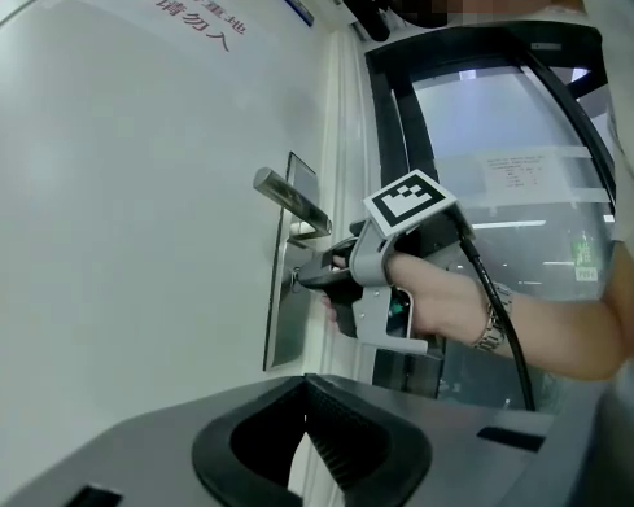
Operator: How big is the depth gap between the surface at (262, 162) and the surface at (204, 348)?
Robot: ~94 millimetres
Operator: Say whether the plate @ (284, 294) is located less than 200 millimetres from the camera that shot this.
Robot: No
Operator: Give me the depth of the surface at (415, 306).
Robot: ~149 millimetres
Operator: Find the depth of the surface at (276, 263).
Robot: ~258 millimetres
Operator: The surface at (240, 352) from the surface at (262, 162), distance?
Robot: ~248 millimetres
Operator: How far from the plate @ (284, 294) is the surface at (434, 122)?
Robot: ~979 millimetres
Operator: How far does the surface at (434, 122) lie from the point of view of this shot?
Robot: ~737 millimetres
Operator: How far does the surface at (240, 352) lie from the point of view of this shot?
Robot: ~197 millimetres
